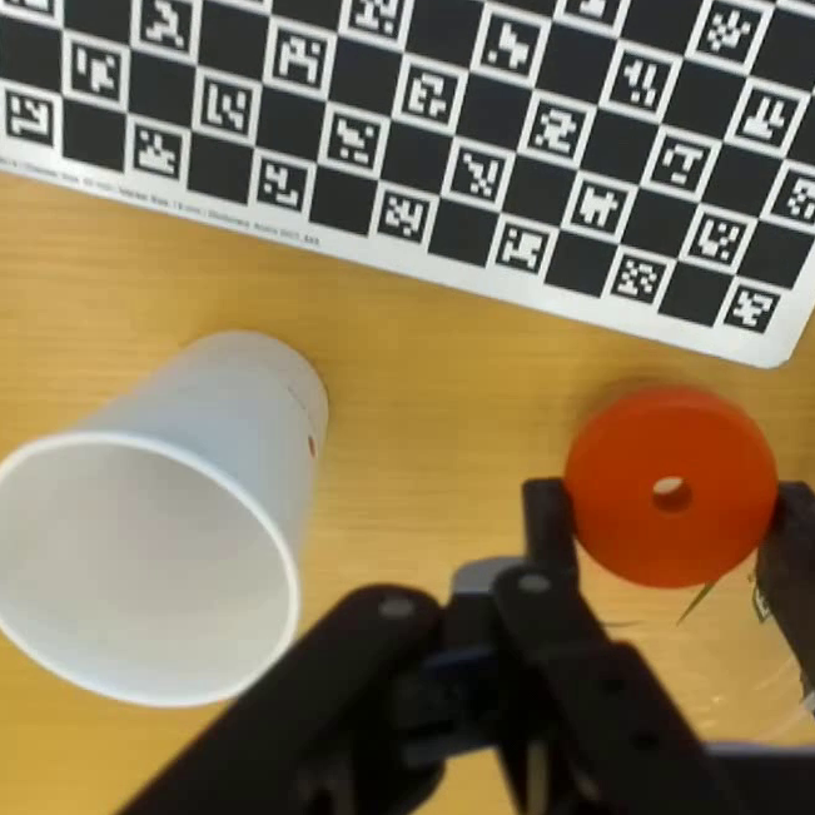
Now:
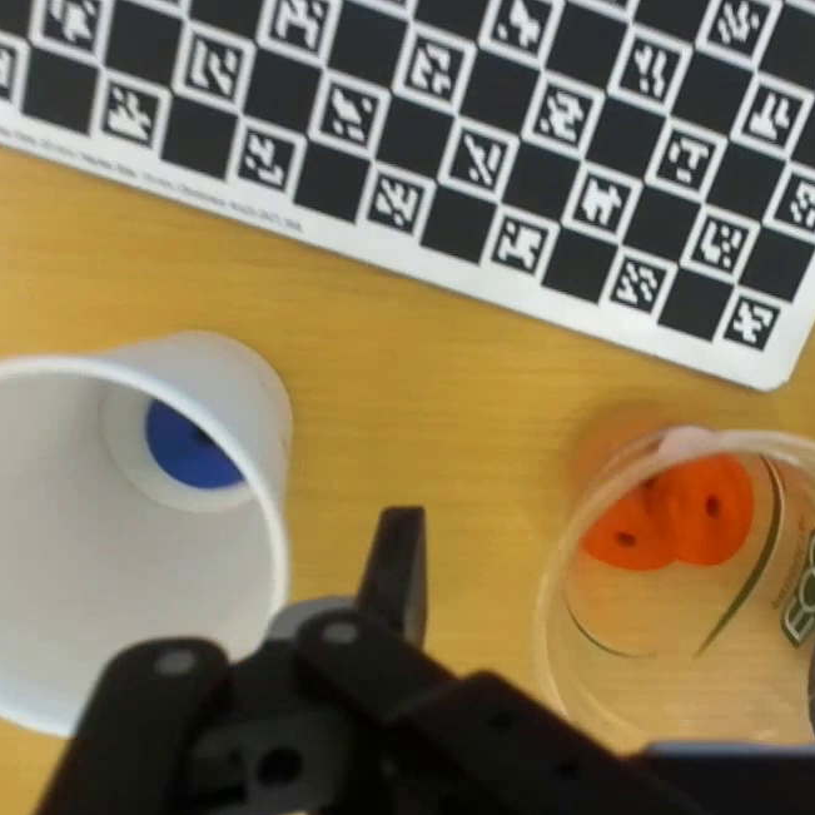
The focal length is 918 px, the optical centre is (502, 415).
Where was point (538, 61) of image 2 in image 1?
[529, 82]
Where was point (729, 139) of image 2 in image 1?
[723, 142]
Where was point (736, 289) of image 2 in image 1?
[735, 279]
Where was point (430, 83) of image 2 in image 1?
[426, 108]
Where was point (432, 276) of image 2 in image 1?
[442, 278]
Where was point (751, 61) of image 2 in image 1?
[743, 67]
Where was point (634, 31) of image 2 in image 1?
[622, 47]
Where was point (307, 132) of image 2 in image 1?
[316, 158]
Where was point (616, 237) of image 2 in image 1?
[614, 237]
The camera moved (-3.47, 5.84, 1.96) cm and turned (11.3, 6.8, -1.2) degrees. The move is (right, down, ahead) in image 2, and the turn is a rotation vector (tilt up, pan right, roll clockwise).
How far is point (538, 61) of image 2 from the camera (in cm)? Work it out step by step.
Match in image 1: (529, 82)
Lens distortion: small
Without the rotation = (529, 82) rotated by (-11.3, -6.8, 1.2) degrees = (426, 274)
Parallax in y = 274 − 61 = 213 px
Pixels from centre = 274 − 415 = -141 px
Depth = (focal length × move down − pixels from centre × move ahead) ÷ parallax = (918 × 5.84 − (-141) × 1.96) ÷ 213 = (5361.12 − (-276.36)) ÷ 213 = 5637.48 ÷ 213 = 26.5 cm
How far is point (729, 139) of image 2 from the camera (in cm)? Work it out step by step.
Match in image 1: (723, 142)
Lens distortion: small
Without the rotation = (723, 142) rotated by (-11.3, -6.8, 1.2) degrees = (608, 337)
Parallax in y = 337 − 139 = 198 px
Pixels from centre = 337 − 415 = -78 px
Depth = (focal length × move down − pixels from centre × move ahead) ÷ parallax = (918 × 5.84 − (-78) × 1.96) ÷ 198 = (5361.12 − (-152.88)) ÷ 198 = 5514 ÷ 198 = 27.8 cm
